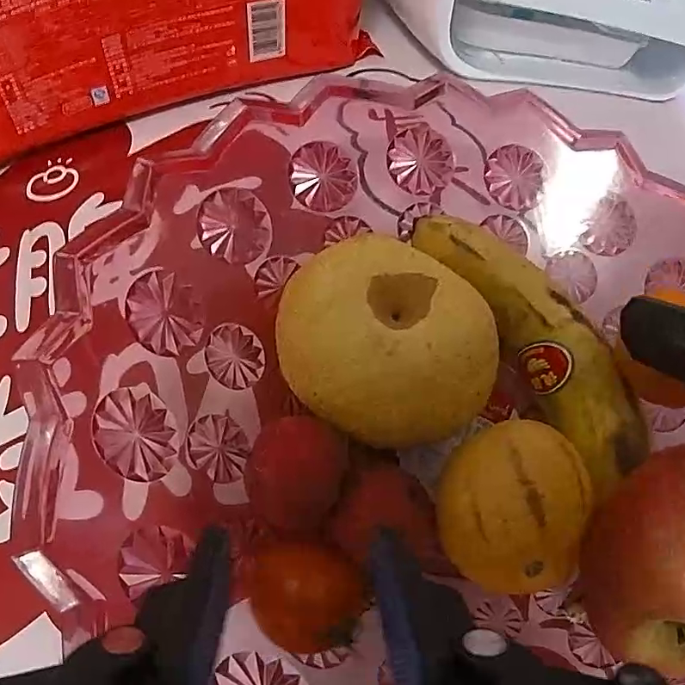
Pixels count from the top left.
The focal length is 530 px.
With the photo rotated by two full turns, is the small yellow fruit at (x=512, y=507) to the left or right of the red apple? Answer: left
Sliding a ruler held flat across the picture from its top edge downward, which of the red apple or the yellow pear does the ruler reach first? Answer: the yellow pear
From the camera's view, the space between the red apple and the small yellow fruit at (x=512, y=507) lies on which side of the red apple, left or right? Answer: left
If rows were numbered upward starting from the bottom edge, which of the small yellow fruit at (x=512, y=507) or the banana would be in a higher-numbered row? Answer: the banana
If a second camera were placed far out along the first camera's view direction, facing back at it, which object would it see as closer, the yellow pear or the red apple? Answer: the yellow pear
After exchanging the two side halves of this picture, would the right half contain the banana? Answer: no
